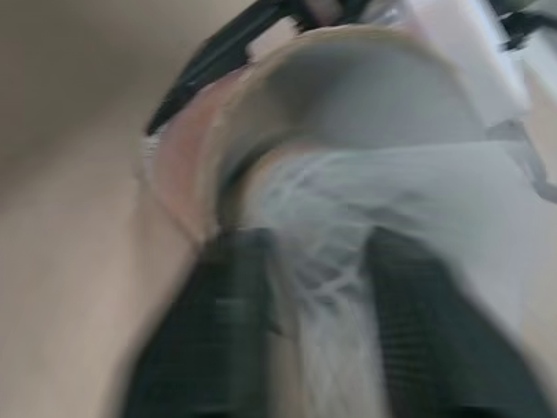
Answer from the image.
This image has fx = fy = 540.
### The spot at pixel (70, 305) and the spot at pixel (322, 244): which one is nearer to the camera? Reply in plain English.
Should be the spot at pixel (322, 244).

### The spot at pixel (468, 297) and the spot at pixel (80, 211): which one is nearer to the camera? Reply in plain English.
Should be the spot at pixel (468, 297).

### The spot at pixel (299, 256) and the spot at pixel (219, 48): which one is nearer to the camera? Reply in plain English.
Should be the spot at pixel (299, 256).

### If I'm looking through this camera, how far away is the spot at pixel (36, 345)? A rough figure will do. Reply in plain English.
Maybe 18 cm.

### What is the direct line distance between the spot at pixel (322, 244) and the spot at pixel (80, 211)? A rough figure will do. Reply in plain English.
It comes to 13 cm.

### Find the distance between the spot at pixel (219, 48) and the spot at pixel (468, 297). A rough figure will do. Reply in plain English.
Somewhere around 13 cm.

